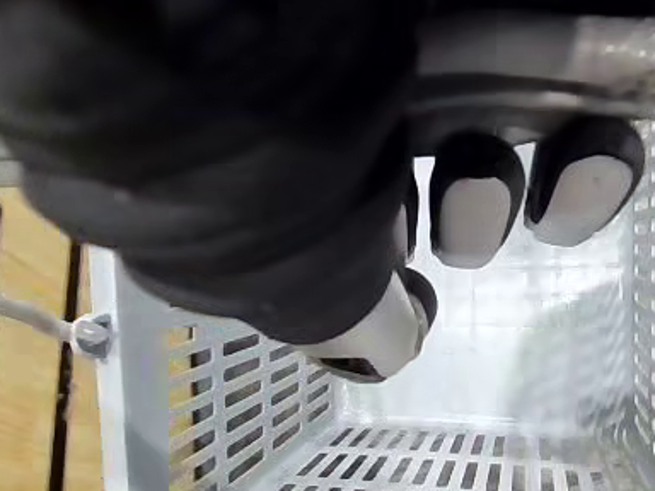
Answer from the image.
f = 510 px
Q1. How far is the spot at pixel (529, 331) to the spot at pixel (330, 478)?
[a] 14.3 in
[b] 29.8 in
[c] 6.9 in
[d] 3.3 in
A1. [c] 6.9 in

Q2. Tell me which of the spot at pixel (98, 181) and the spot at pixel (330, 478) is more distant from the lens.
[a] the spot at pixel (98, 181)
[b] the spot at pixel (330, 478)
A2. [b] the spot at pixel (330, 478)

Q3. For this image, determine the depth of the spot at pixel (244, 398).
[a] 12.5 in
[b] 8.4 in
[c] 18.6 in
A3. [a] 12.5 in

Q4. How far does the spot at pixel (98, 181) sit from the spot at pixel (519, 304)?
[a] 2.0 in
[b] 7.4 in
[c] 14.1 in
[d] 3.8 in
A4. [c] 14.1 in

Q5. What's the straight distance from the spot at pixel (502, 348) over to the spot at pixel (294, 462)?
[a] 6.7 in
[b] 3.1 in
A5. [a] 6.7 in

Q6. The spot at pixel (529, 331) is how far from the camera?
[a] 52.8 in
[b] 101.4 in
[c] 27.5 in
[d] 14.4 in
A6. [d] 14.4 in

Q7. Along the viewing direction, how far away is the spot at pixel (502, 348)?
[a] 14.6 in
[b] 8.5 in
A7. [a] 14.6 in

